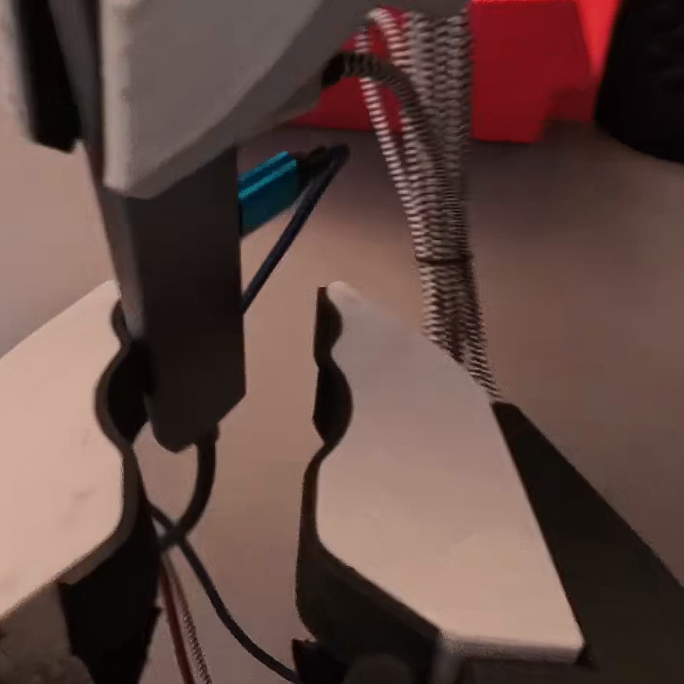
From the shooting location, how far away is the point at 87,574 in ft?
0.215

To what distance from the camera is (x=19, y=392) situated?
88 mm

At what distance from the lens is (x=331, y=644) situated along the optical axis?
0.253 ft

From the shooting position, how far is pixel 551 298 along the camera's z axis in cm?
30.2

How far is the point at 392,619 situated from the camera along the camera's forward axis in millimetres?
68

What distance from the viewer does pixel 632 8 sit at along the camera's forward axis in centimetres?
32.1

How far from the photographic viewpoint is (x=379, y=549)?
74 millimetres

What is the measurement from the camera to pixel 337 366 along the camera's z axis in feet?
0.333

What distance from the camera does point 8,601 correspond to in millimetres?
61
